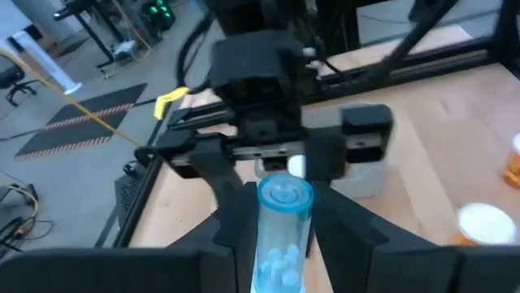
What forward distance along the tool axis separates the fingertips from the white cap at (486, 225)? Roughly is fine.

About 0.13 m

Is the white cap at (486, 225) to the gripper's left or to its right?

Right

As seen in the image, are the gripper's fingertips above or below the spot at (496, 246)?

Above

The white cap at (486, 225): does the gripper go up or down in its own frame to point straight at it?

Down

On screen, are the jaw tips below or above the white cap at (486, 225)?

Above

